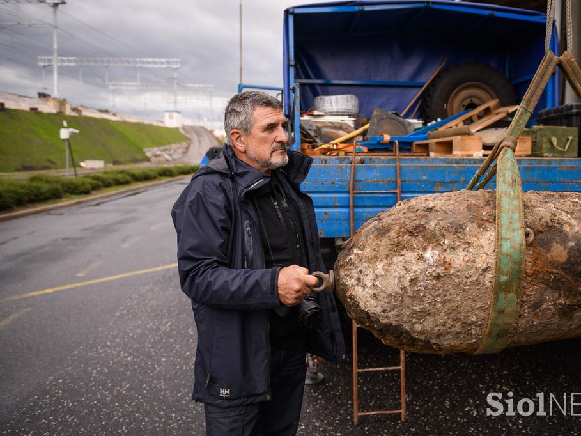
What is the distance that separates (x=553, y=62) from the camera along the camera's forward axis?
150cm

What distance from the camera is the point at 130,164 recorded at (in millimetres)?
32737

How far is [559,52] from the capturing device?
4.01 meters

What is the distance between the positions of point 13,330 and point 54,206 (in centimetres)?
971

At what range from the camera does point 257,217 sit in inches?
69.0

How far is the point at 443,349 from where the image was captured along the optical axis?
1497 millimetres

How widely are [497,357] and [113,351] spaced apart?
3370 millimetres

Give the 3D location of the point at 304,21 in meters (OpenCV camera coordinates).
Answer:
(0.17, -2.33, 4.79)

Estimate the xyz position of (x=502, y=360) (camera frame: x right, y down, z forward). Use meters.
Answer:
(1.74, 1.17, 3.27)

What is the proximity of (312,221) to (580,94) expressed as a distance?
1.25 meters

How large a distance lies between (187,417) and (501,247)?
2392 millimetres

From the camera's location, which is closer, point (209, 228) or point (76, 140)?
point (209, 228)

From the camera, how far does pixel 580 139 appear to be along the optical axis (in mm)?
3449

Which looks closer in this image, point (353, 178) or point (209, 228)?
point (209, 228)

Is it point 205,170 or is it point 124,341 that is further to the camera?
point 124,341

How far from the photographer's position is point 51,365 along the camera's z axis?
350 centimetres

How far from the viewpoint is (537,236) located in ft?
4.53

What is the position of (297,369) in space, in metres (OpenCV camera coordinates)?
(0.03, 0.73, 1.95)

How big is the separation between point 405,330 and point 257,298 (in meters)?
0.55

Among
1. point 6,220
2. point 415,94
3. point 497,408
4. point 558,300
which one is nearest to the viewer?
point 558,300

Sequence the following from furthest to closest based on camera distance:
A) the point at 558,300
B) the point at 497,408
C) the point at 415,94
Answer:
the point at 415,94
the point at 497,408
the point at 558,300

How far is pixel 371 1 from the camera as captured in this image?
159 inches

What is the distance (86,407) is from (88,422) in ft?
0.67
